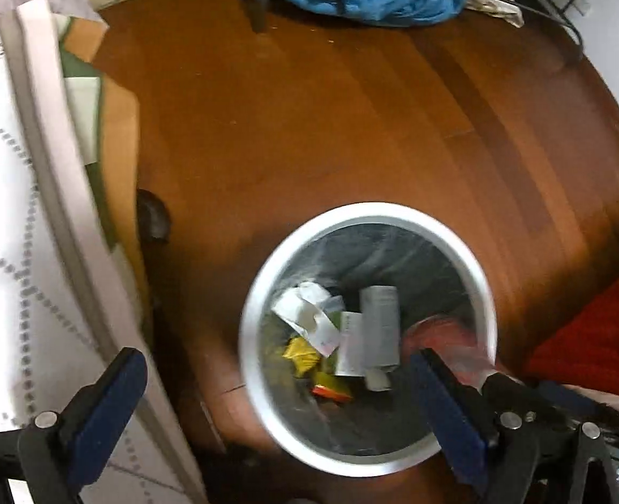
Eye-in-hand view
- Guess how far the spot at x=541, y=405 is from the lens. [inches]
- I'd say 4.4 in.
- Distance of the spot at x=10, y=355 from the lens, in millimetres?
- 80 mm from the camera.
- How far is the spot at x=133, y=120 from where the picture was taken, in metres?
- Somewhere near 0.250 m.
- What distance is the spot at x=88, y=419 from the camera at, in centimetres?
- The depth is 6.0 cm.
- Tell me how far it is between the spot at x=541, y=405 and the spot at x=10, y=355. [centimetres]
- Just about 22.2 cm.
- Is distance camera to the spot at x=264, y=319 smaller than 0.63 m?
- Yes
